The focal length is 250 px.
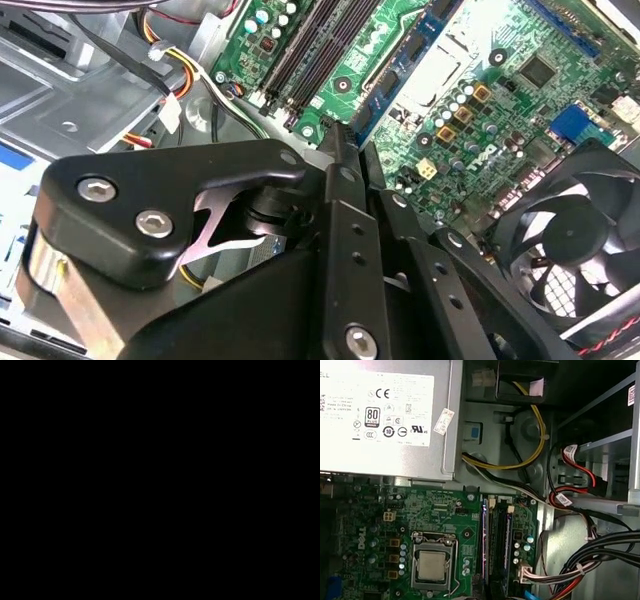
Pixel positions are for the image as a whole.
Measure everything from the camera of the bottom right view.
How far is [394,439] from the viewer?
148mm

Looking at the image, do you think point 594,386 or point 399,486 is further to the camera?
point 399,486

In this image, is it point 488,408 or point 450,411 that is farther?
point 488,408

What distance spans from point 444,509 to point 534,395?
17.4 cm

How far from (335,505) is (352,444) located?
0.144 metres

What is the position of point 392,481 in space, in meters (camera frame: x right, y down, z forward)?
(-0.103, 0.002, 0.291)

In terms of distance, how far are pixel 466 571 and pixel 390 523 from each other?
102 mm

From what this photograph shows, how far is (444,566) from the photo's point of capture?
28.0 centimetres

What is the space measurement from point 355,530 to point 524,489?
7.92 inches

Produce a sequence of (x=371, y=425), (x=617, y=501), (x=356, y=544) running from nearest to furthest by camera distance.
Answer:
1. (x=371, y=425)
2. (x=617, y=501)
3. (x=356, y=544)

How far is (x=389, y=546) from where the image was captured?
283mm

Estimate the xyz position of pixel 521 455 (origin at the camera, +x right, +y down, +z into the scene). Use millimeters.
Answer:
(50, -30, 305)

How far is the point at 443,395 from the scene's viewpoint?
0.491 ft

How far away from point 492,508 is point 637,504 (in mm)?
154

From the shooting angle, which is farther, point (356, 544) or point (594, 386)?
point (356, 544)

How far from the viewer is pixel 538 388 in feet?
0.513

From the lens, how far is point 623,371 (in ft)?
0.551

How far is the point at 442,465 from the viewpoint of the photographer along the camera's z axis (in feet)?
0.489

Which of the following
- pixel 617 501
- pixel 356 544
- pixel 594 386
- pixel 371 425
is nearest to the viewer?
pixel 371 425

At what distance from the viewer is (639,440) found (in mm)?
148

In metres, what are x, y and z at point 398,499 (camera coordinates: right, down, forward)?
(-0.094, 0.023, 0.284)

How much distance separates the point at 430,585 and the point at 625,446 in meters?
0.239

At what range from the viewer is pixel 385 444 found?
0.147 m
